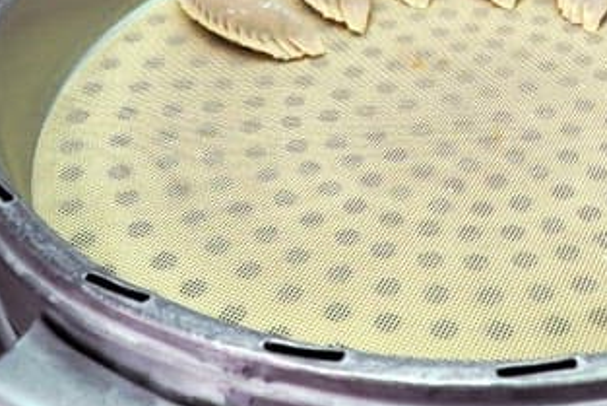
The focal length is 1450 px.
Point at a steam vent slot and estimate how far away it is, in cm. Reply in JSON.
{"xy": [303, 350], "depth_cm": 53.1}
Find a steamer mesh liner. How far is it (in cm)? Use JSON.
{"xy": [429, 173], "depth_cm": 72.3}
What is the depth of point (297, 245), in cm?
67.7
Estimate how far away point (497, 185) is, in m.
0.718
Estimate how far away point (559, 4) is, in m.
0.852
